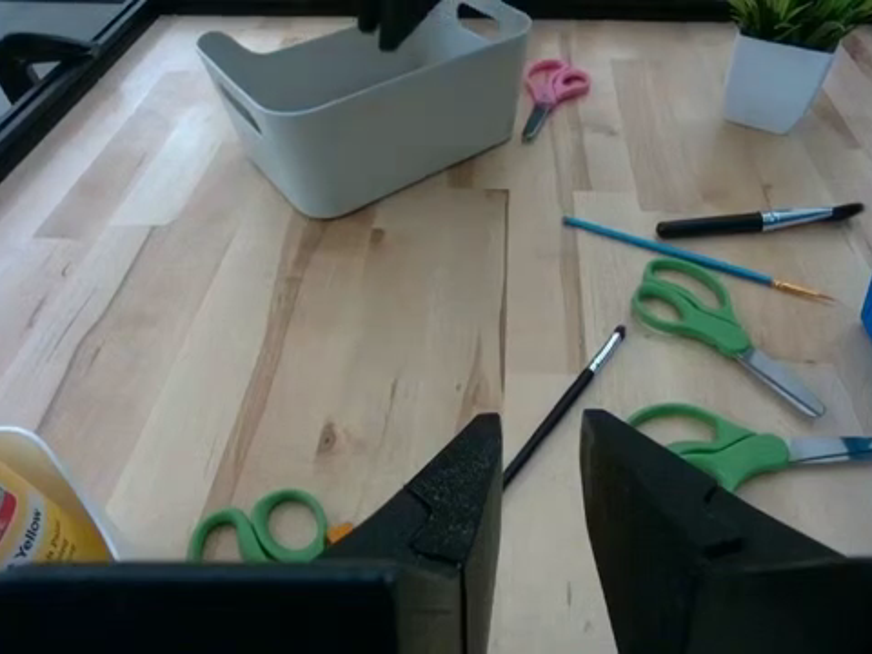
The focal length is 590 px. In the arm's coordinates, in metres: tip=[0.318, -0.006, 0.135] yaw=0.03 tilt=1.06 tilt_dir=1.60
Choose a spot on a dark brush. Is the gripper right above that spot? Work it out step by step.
Dark brush: pixel (564, 404)
Spot straight below the gripper: (517, 639)
Offset right in the image ≈ 0.026 m
Offset up in the image ≈ 0.105 m
Image right, in the arm's axes = (cos(yaw), sin(yaw)) = (cos(0.03), sin(0.03)) = (1.000, 0.030)
Image up, in the arm's axes = (-sin(yaw), cos(yaw)) = (-0.030, 1.000)
Move = offset right × image right + offset up × image up = 0.026 × (1.000, 0.030) + 0.105 × (-0.030, 1.000) = (0.023, 0.106) m
Goal = tip + move = (0.318, -0.006) + (0.023, 0.106) = (0.341, 0.100) m
Distance to move = √(0.023² + 0.106²) = 0.108 m
Lined up (within 0.02 m)? 0.108 ≥ 0.02, so no
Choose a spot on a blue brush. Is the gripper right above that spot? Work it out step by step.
Blue brush: pixel (720, 266)
Spot straight below the gripper: (517, 639)
Offset right in the image ≈ 0.128 m
Offset up in the image ≈ 0.202 m
Image right, in the arm's axes = (cos(yaw), sin(yaw)) = (cos(0.03), sin(0.03)) = (1.000, 0.030)
Image up, in the arm's axes = (-sin(yaw), cos(yaw)) = (-0.030, 1.000)
Move = offset right × image right + offset up × image up = 0.128 × (1.000, 0.030) + 0.202 × (-0.030, 1.000) = (0.122, 0.206) m
Goal = tip + move = (0.318, -0.006) + (0.122, 0.206) = (0.440, 0.200) m
Distance to move = √(0.122² + 0.206²) = 0.239 m
Lined up (within 0.02 m)? 0.239 ≥ 0.02, so no
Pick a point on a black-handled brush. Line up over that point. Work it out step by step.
Black-handled brush: pixel (756, 220)
Spot straight below the gripper: (517, 639)
Offset right in the image ≈ 0.159 m
Offset up in the image ≈ 0.238 m
Image right, in the arm's axes = (cos(yaw), sin(yaw)) = (cos(0.03), sin(0.03)) = (1.000, 0.030)
Image up, in the arm's axes = (-sin(yaw), cos(yaw)) = (-0.030, 1.000)
Move = offset right × image right + offset up × image up = 0.159 × (1.000, 0.030) + 0.238 × (-0.030, 1.000) = (0.152, 0.243) m
Goal = tip + move = (0.318, -0.006) + (0.152, 0.243) = (0.470, 0.237) m
Distance to move = √(0.152² + 0.243²) = 0.287 m
Lined up before moving (within 0.02 m)? 0.287 ≥ 0.02, so no
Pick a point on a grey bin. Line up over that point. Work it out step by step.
Grey bin: pixel (364, 100)
Spot straight below the gripper: (517, 639)
Offset right in the image ≈ -0.081 m
Offset up in the image ≈ 0.261 m
Image right, in the arm's axes = (cos(yaw), sin(yaw)) = (cos(0.03), sin(0.03)) = (1.000, 0.030)
Image up, in the arm's axes = (-sin(yaw), cos(yaw)) = (-0.030, 1.000)
Move = offset right × image right + offset up × image up = -0.081 × (1.000, 0.030) + 0.261 × (-0.030, 1.000) = (-0.089, 0.259) m
Goal = tip + move = (0.318, -0.006) + (-0.089, 0.259) = (0.229, 0.253) m
Distance to move = √((-0.089)² + 0.259²) = 0.274 m
Lined up before moving (within 0.02 m)? 0.274 ≥ 0.02, so no
